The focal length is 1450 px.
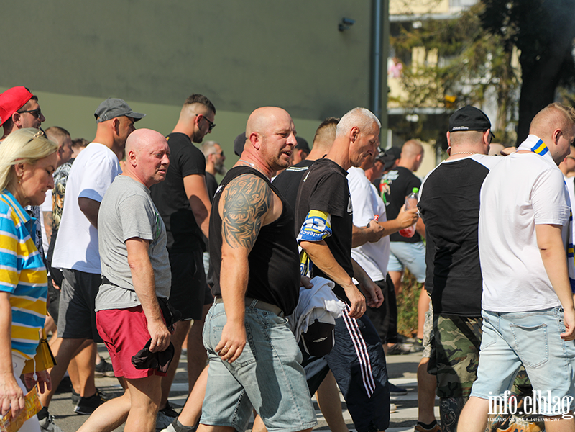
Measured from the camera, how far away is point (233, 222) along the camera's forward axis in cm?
636

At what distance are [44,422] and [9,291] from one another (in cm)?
398

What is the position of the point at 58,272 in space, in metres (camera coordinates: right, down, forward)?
(-1.77, 0.44, 11.18)

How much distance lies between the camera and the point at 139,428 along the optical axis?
769 cm

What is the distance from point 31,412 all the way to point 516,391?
3961mm

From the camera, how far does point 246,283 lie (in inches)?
249

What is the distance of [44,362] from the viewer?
6.40 m

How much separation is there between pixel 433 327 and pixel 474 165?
1.05 meters

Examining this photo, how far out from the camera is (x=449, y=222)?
8.98m

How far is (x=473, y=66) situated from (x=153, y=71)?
35431mm

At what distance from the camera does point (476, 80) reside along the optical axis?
63.8 meters

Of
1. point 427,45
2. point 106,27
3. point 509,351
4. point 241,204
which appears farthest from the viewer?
point 427,45

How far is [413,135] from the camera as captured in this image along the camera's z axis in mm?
64850

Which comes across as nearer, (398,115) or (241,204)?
(241,204)

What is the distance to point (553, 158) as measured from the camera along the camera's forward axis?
8244mm

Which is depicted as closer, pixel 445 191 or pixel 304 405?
pixel 304 405

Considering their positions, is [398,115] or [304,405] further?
[398,115]

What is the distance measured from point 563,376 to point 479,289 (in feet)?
4.18

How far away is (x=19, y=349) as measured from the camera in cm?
595

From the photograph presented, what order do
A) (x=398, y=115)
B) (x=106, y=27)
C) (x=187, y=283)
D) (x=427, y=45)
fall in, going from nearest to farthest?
1. (x=187, y=283)
2. (x=106, y=27)
3. (x=427, y=45)
4. (x=398, y=115)

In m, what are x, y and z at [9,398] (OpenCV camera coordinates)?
(-1.08, 0.71, 5.61)

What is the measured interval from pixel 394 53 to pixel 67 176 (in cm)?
6185

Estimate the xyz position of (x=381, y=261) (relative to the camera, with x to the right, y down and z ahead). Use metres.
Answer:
(0.77, 0.37, 11.84)
